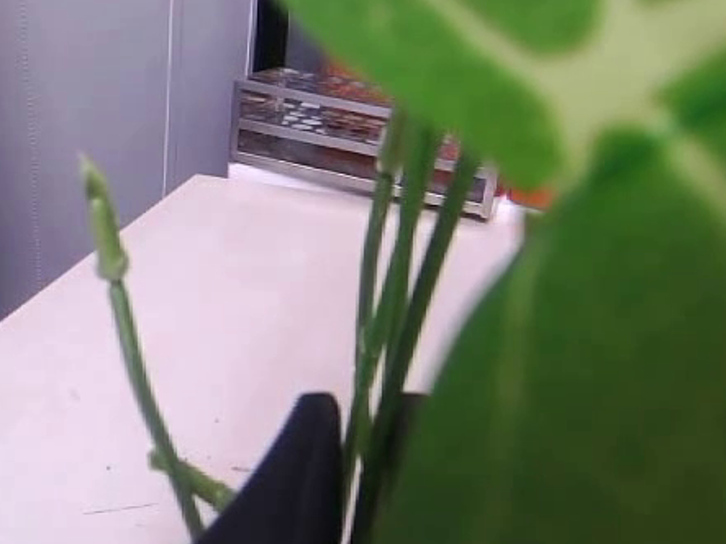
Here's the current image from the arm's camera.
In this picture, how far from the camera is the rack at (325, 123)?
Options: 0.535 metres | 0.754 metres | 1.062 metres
0.754 metres

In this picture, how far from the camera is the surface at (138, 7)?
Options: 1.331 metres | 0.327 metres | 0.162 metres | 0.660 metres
1.331 metres

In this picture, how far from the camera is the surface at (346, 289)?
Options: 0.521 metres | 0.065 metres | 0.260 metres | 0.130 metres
0.521 metres

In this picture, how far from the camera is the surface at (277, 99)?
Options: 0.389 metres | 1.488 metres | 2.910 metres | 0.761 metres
0.761 metres

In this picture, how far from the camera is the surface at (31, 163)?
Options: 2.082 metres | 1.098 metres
1.098 metres

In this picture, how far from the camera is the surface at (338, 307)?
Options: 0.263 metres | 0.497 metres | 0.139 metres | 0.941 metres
0.497 metres

